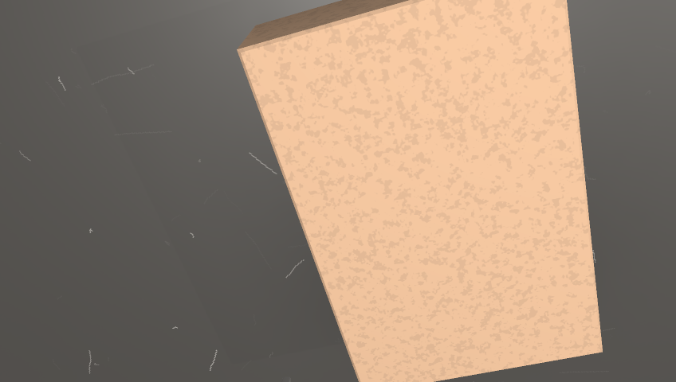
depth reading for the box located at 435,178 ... 0.151 metres
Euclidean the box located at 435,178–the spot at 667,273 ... 0.103 metres
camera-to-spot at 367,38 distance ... 0.134 metres
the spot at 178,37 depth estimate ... 0.165 metres
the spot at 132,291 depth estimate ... 0.208 metres
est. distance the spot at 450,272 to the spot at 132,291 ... 0.116 metres
